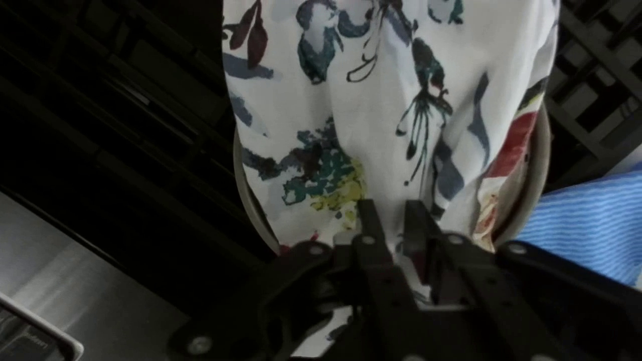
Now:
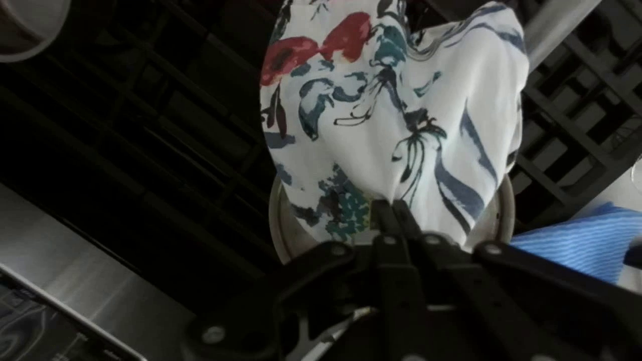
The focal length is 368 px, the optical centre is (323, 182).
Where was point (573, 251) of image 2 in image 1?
[607, 215]
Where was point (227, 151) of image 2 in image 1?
[194, 99]
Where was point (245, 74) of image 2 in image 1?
[212, 0]
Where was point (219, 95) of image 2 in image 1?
[181, 28]
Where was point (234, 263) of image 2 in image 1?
[207, 235]
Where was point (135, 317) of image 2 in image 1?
[76, 294]
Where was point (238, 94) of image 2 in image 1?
[205, 26]
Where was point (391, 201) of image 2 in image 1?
moved
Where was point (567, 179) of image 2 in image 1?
[601, 128]
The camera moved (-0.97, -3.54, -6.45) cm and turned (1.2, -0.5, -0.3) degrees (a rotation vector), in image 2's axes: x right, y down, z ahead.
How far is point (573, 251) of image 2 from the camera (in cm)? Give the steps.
Same point in image 1: (607, 215)
Lens distortion: small
Without the rotation = (607, 215) rotated by (-1.2, 0.5, 0.3) degrees = (613, 225)
Shift in x = 613 - 573 = 40 px
Pixels from centre = 613 - 323 = 290 px
Depth = (focal length * move right - pixels from centre * move ahead) / shift = (368 * (-0.97) - 290 * (-6.45)) / 40 = (-356.96 - (-1870.5)) / 40 = 1513.54 / 40 = 37.8 cm
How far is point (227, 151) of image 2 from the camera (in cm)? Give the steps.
Same point in image 1: (194, 99)
Lens distortion: small
Without the rotation = (194, 99) rotated by (-1.2, 0.5, 0.3) degrees = (199, 107)
Shift in y = 107 - 151 = -44 px
Pixels from centre = 107 - 182 = -75 px
Depth = (focal length * move down - pixels from centre * move ahead) / shift = (368 * (-3.54) - (-75) * (-6.45)) / (-44) = (-1302.72 - 483.75) / (-44) = -1786.47 / (-44) = 40.6 cm
